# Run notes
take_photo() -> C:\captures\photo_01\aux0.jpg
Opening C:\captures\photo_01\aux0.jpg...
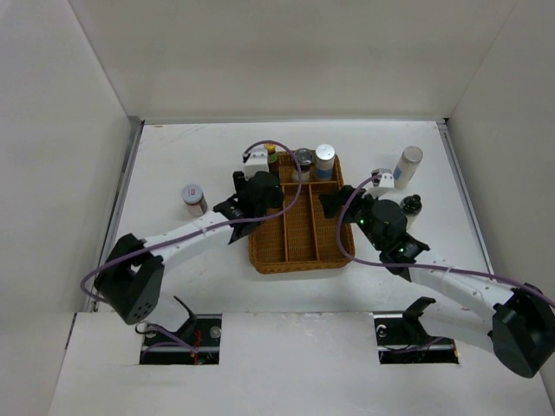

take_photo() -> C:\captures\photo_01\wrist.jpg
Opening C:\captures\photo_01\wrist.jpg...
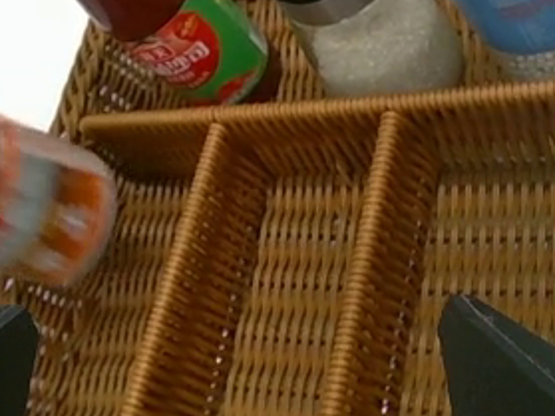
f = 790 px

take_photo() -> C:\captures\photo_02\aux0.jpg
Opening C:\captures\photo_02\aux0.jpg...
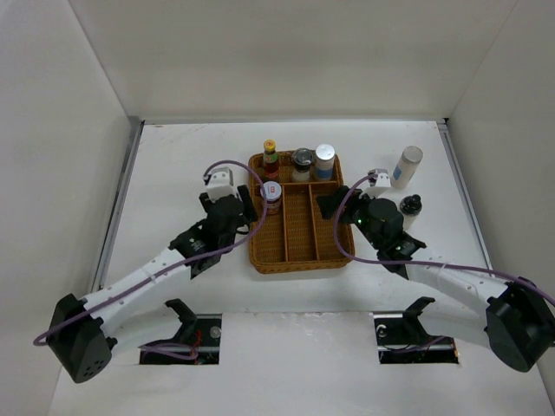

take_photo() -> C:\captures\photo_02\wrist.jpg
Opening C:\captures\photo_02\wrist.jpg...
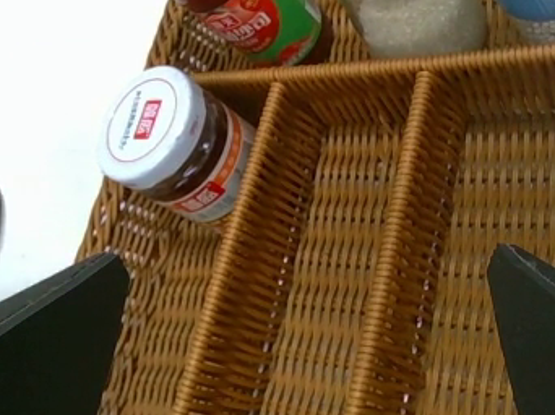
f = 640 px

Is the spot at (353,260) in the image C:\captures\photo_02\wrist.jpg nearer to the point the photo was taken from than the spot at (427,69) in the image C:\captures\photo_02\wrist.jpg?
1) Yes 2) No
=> 2
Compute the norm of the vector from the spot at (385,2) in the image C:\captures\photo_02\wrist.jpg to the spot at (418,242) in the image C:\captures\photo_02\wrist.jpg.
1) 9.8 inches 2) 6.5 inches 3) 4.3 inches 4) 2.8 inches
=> 3
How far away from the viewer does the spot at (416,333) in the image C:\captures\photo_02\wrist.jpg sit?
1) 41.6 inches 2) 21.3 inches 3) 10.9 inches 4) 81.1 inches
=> 3
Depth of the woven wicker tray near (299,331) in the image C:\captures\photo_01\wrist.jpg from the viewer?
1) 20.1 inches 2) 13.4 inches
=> 2
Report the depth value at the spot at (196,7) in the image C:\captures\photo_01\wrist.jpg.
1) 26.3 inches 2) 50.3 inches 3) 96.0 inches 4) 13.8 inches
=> 4
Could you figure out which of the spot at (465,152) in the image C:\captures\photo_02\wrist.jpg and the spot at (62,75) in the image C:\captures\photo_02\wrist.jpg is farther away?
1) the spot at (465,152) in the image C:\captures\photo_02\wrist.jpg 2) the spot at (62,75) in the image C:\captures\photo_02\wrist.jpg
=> 2
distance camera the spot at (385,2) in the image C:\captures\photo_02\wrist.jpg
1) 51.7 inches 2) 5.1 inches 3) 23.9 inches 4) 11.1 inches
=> 4
